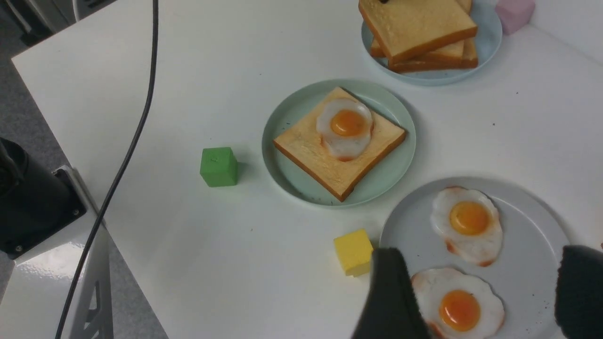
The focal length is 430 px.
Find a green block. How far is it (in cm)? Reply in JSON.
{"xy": [218, 160], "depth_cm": 50.5}
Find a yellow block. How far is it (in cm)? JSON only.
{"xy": [352, 244], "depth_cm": 43.4}
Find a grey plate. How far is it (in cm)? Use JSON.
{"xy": [520, 276], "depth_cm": 42.9}
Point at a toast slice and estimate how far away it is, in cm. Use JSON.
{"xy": [338, 174], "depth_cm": 49.5}
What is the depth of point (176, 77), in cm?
63.4
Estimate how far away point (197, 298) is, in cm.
46.1
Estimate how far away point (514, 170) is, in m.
0.492
